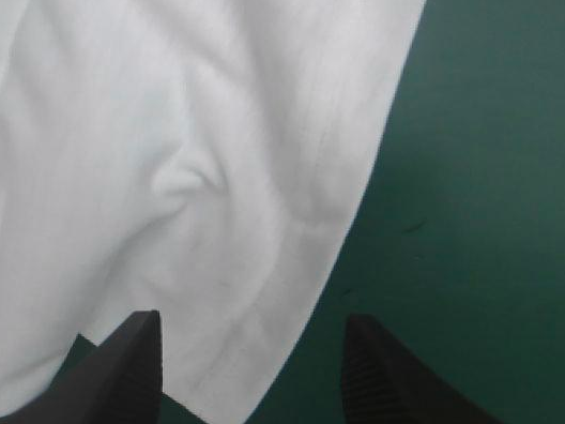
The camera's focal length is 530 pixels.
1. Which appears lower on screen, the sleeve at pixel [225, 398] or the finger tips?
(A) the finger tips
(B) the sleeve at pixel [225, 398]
B
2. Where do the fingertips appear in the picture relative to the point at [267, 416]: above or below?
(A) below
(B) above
B
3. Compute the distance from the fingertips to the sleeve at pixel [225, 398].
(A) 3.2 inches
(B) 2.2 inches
A
